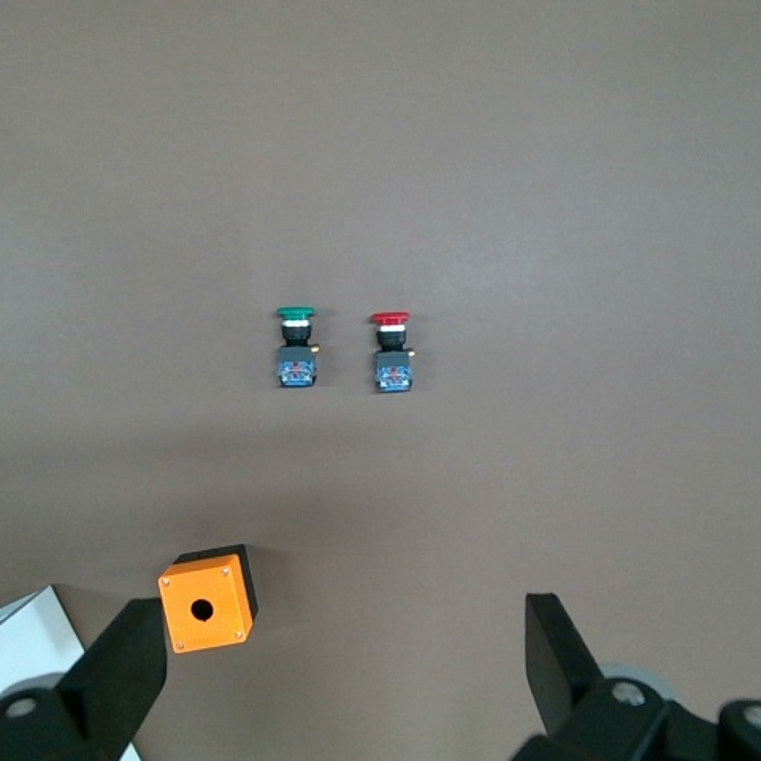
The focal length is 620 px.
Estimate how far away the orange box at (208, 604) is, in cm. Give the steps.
Real size ≈ 9.3 cm
Endpoints: (199, 553), (217, 646)
Size in the image = √((217 − 199)² + (646 − 553)²) = 95 px
Depth = focal length × real size ÷ size in the image = 620 × 9.3 ÷ 95 = 60.7 cm
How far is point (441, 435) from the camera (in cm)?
64.1
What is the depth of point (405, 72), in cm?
60.6
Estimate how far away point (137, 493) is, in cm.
64.8
